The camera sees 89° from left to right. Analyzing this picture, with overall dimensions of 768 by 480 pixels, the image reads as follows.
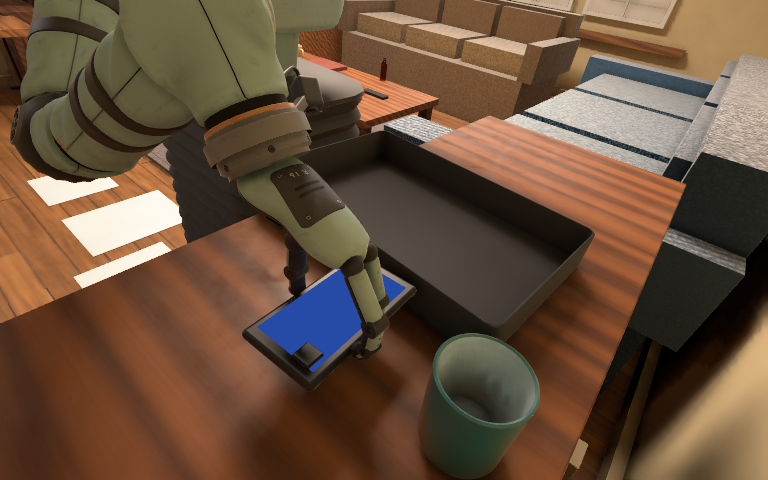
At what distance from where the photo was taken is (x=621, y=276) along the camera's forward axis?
0.46 metres

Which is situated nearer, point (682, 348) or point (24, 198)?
point (682, 348)

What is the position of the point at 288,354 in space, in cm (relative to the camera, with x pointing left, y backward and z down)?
(6.5, -26.6, 7.8)

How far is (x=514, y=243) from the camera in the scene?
485 millimetres

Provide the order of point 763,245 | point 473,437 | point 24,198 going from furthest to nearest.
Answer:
1. point 24,198
2. point 763,245
3. point 473,437

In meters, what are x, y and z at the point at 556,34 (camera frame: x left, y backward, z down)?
(-1.442, -3.266, -1.718)

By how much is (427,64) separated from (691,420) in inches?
125.75

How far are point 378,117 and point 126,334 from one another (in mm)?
1788

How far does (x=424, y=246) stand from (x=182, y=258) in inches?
10.31

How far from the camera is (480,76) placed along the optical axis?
3132 millimetres

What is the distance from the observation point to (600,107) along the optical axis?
1.97 meters

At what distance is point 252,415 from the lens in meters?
0.28

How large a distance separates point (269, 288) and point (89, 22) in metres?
0.33

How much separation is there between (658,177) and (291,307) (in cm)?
72.0

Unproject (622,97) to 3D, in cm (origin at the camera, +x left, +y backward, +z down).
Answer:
(-133.5, -218.7, -79.8)

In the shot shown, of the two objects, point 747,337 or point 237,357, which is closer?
point 237,357

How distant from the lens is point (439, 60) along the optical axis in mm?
3301

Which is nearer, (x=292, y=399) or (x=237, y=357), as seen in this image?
(x=292, y=399)

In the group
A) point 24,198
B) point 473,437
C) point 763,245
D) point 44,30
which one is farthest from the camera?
point 24,198

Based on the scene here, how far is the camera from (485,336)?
265 millimetres

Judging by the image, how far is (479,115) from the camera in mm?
3272

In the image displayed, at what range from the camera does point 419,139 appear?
116.9cm

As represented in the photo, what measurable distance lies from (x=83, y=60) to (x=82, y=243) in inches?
61.70
